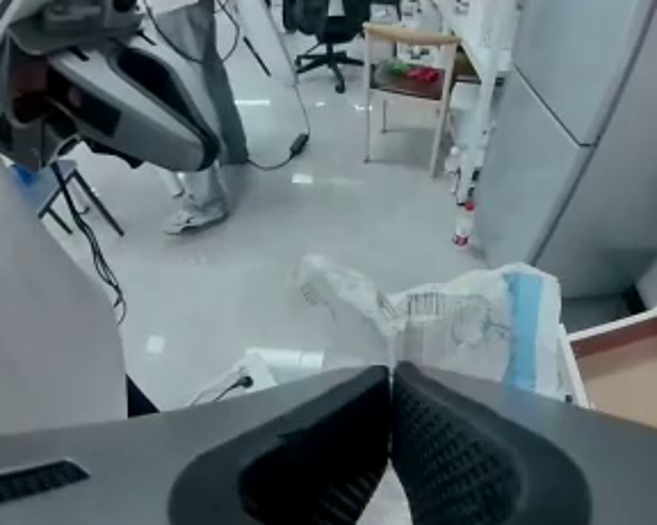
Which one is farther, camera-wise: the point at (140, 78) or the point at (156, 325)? The point at (156, 325)
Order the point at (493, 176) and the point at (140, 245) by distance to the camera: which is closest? The point at (493, 176)
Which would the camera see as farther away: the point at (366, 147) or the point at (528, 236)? The point at (366, 147)
